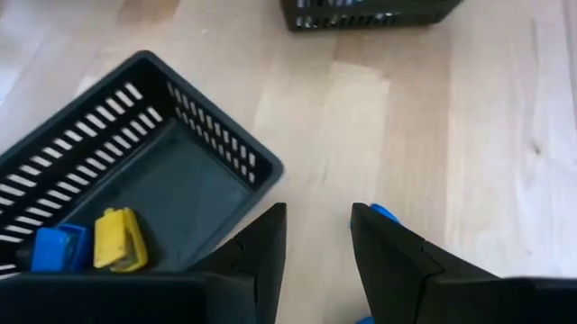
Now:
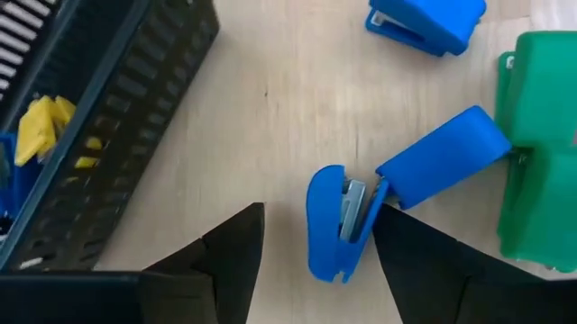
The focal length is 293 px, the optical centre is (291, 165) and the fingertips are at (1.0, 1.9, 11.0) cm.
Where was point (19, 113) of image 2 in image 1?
[81, 214]
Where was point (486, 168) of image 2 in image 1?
out of view
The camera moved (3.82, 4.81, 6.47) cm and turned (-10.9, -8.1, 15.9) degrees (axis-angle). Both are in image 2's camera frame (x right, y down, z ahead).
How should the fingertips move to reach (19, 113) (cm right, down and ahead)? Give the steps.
Same point in image 1: (81, 214)
Lens distortion: small
Corrected for the turn = (81, 214) rotated by (10.9, 8.1, -15.9) degrees = (154, 201)
Shift in x = 154 − 19 = 135 px
Pixels from centre = 154 − 291 = -137 px
Depth = (focal length × move right − pixels from centre × move ahead) / shift = (293 × 3.82 − (-137) × 6.47) / 135 = (1119.26 − (-886.39)) / 135 = 2005.65 / 135 = 14.9 cm
Right of the camera ≈ -14.0 cm
Down from the camera ≈ -2.7 cm
From the fingertips = (right, down, depth) − fingertips = (-14.0, -2.7, 14.9) − (1.0, 1.9, 11.0) = (-15.0, -4.6, 3.9) cm
Between the fingers? no
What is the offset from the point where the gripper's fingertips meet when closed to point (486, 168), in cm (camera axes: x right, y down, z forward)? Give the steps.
Same point in image 1: out of view, so can't triangulate
Depth ≈ 10.8 cm
Right of the camera = (x − centre x) × depth / focal length = (486 − 291) × 10.8 / 293 = 7.2 cm
Down from the camera = (y − centre y) × depth / focal length = (168 − 165) × 10.8 / 293 = 0.1 cm
From the fingertips = (right, down, depth) − fingertips = (7.2, 0.1, 10.8) − (1.0, 1.9, 11.0) = (6.2, -1.8, -0.2) cm
Between the fingers? no
